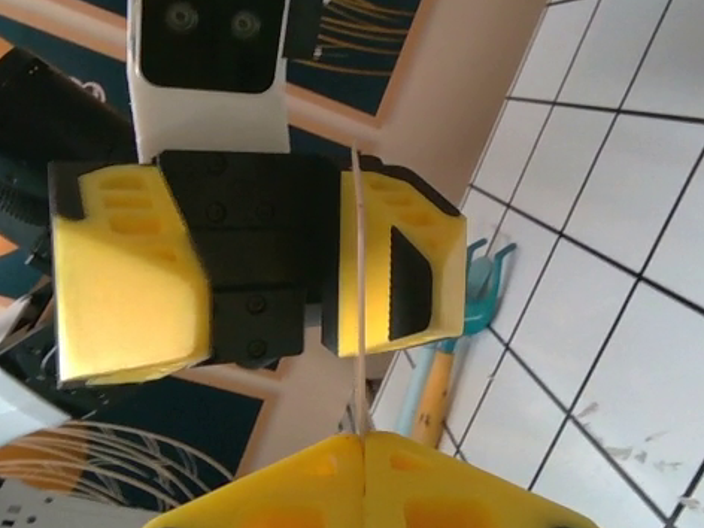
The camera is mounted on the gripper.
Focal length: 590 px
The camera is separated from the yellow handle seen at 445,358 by 53cm.
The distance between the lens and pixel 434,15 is 66cm.
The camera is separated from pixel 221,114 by 18cm.
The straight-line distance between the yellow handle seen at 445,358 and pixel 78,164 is 43cm.
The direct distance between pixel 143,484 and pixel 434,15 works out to 70cm.
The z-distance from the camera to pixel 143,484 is 79cm.
